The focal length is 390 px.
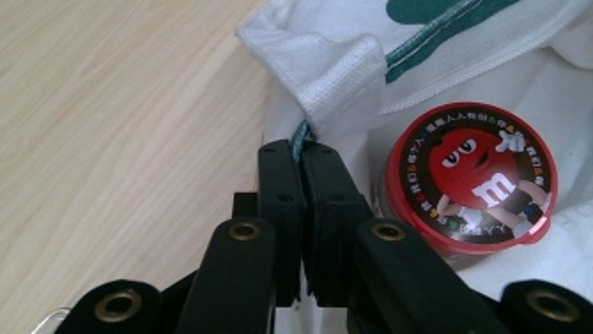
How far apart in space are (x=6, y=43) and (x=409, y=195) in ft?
1.068

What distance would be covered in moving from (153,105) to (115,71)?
0.142 feet

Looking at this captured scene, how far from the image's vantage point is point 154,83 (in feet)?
0.888

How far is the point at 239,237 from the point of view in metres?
0.074

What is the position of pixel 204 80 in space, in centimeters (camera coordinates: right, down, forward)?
(-6.5, -6.1, 26.9)

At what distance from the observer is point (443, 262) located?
0.067 meters

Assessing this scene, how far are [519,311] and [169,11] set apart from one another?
30.0 centimetres

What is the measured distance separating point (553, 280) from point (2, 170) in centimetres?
34.6

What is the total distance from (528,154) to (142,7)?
0.277 metres

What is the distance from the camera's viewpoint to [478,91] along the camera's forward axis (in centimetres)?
25.5

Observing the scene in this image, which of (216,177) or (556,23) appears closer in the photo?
(556,23)

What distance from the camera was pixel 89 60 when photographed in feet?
0.920

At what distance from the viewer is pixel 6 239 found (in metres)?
0.241

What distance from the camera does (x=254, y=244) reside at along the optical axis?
0.233ft

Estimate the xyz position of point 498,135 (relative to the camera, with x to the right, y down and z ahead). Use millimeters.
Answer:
(84, -13, 166)

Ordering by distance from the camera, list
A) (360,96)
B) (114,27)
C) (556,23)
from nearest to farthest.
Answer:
1. (360,96)
2. (556,23)
3. (114,27)

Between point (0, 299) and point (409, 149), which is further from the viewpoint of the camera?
point (0, 299)

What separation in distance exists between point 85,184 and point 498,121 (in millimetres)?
244

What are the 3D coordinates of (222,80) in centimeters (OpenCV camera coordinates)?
(-5.3, -6.1, 26.8)

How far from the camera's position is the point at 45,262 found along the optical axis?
0.235 metres

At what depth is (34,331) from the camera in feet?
0.729

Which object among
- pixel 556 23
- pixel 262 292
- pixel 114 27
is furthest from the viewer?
pixel 114 27

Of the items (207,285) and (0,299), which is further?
(0,299)
